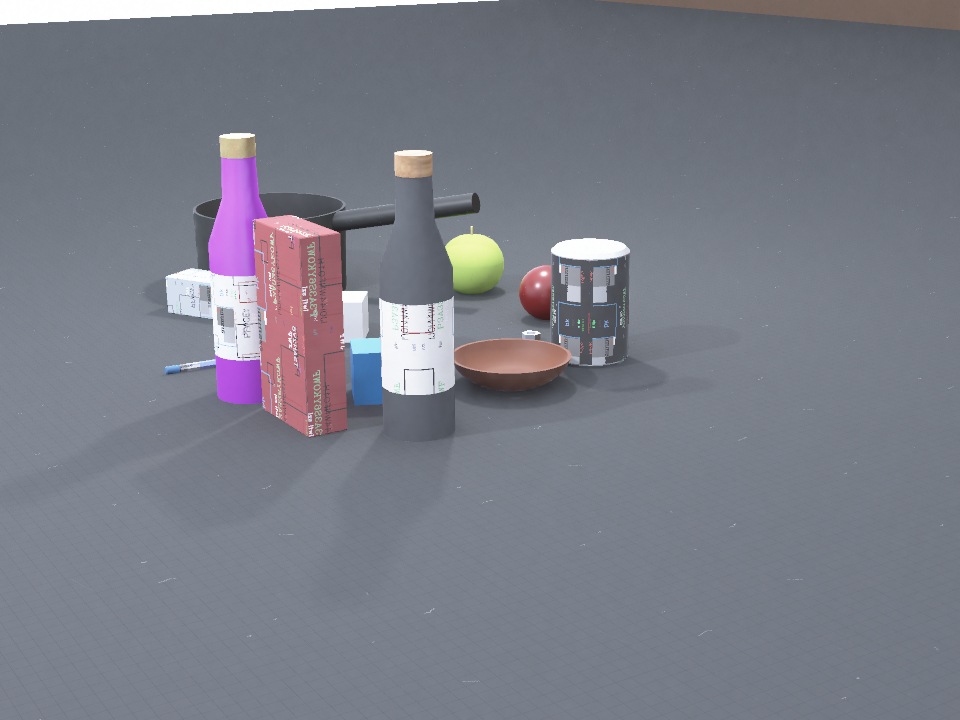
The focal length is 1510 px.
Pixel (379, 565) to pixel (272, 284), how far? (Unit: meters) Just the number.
0.34
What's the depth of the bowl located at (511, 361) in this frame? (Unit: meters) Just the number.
1.41
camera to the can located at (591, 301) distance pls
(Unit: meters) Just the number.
1.39
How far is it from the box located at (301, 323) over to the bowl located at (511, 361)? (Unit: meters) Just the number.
0.26
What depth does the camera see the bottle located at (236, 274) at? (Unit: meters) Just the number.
1.29
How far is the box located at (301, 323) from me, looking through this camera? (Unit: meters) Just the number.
1.21
